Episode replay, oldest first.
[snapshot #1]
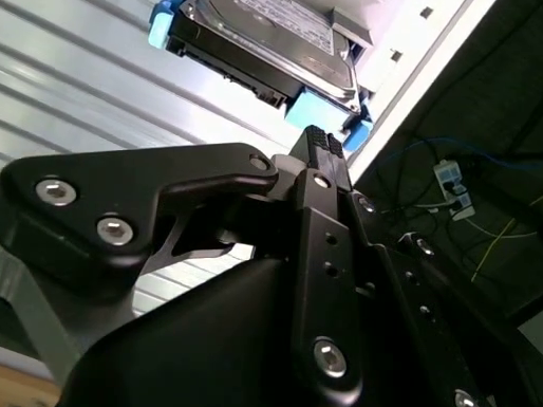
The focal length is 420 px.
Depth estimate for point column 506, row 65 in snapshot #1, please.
About 109.3 cm from the camera.
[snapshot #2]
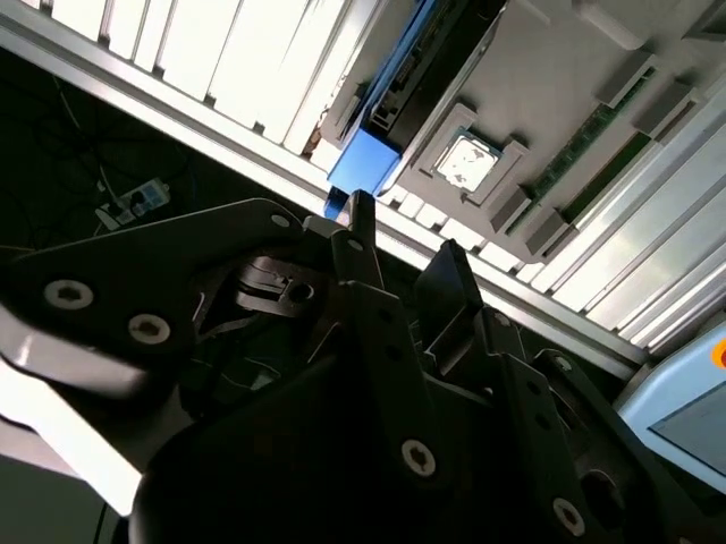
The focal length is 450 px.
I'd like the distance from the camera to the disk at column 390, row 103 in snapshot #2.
That's 17.1 cm.
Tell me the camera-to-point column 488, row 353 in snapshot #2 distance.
Roughly 10.8 cm from the viewpoint.
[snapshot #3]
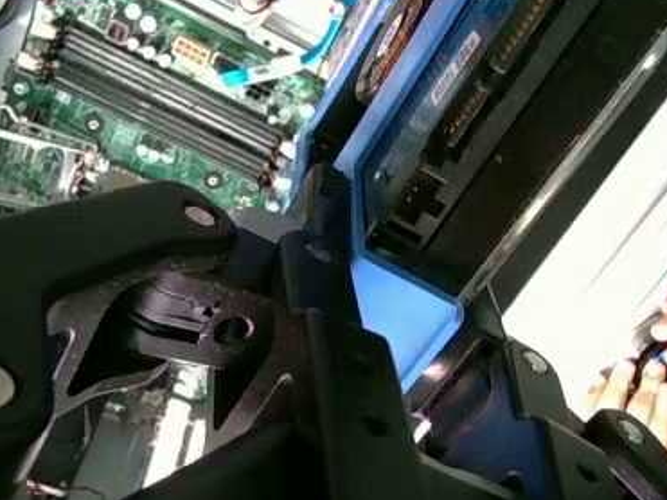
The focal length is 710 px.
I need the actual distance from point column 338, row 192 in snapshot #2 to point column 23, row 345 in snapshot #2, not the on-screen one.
Best guess: 14.0 cm.
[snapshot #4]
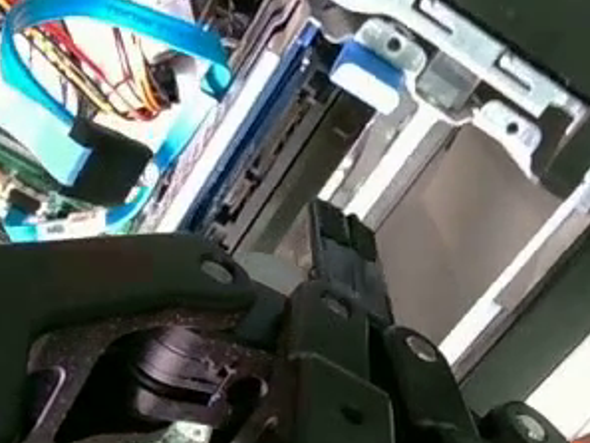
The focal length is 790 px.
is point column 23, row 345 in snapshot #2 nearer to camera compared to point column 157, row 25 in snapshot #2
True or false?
True
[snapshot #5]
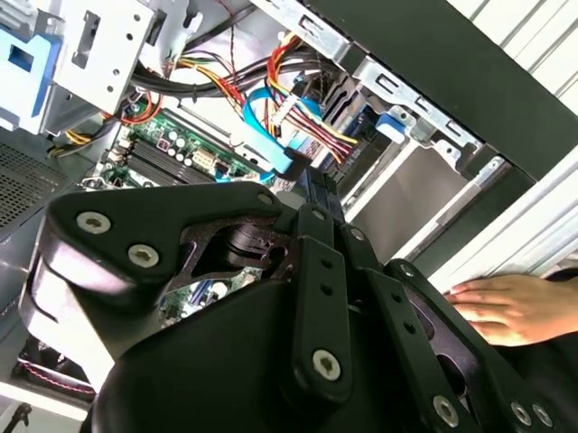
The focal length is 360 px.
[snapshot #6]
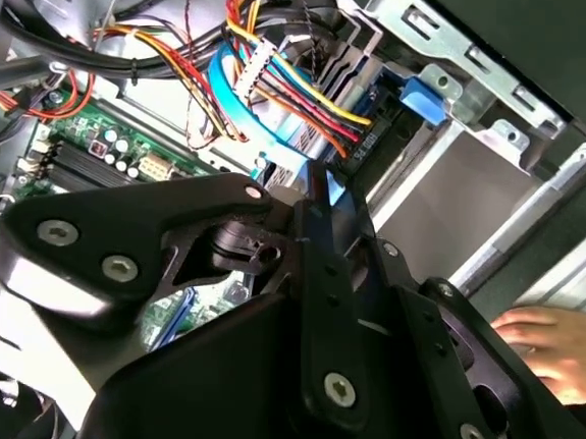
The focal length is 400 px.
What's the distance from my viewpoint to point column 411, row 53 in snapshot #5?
The camera is 16.9 cm from point column 411, row 53 in snapshot #5.
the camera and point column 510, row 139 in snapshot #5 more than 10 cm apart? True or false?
True
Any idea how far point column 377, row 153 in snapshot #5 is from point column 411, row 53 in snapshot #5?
It comes to 6.2 cm.
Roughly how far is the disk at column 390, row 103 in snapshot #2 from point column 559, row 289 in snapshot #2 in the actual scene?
Somewhere around 28.1 cm.
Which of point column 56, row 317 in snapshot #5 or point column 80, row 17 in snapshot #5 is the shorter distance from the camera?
Point column 56, row 317 in snapshot #5 is nearer.
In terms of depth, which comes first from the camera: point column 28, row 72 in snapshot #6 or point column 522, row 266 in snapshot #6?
The closer one is point column 522, row 266 in snapshot #6.
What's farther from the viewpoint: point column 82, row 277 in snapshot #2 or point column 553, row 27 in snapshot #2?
Point column 553, row 27 in snapshot #2, by depth.
